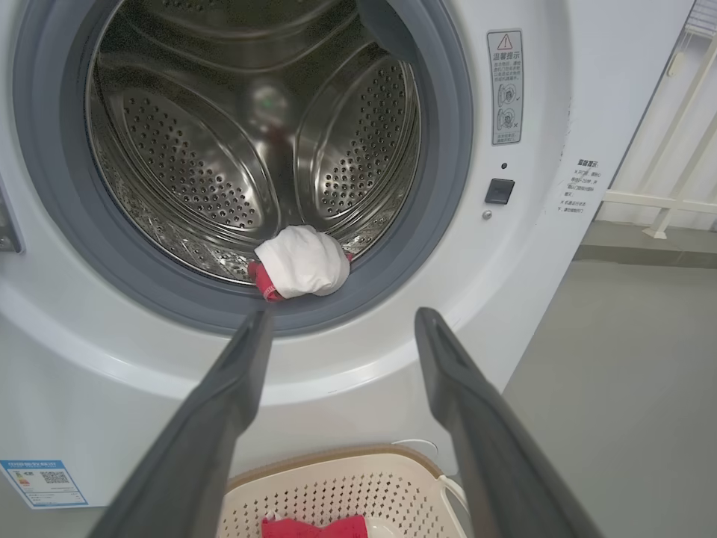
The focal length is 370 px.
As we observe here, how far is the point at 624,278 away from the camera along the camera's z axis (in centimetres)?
119.2

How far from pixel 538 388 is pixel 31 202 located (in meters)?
0.848

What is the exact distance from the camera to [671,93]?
3.676 ft

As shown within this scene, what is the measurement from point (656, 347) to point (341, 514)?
0.914 meters

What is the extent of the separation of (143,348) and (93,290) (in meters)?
0.073

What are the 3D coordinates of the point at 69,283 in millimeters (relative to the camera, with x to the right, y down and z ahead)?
(-240, 13, 288)

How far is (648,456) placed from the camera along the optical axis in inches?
25.53

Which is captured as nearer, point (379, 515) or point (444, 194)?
point (444, 194)

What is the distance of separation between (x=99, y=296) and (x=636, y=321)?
1224 mm

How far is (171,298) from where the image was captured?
319 millimetres

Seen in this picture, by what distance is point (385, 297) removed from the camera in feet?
1.177

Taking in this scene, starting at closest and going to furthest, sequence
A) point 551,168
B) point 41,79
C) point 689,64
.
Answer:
point 41,79 < point 551,168 < point 689,64

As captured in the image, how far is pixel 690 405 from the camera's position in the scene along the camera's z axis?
30.35 inches

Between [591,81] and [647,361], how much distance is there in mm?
886

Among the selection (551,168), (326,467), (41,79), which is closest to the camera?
(41,79)

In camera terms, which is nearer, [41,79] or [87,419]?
[41,79]

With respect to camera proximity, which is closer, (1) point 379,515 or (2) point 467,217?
(2) point 467,217

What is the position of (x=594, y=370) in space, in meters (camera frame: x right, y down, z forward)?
(0.529, 0.230, 0.832)

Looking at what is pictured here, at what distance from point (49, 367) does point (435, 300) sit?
1.196 ft

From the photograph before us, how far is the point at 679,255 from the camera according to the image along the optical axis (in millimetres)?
1272

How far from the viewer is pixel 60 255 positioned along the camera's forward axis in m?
0.274

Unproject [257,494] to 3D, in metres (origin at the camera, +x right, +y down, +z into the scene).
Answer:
(-0.112, 0.251, 0.401)

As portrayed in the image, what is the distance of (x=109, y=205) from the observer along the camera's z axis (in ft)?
0.983
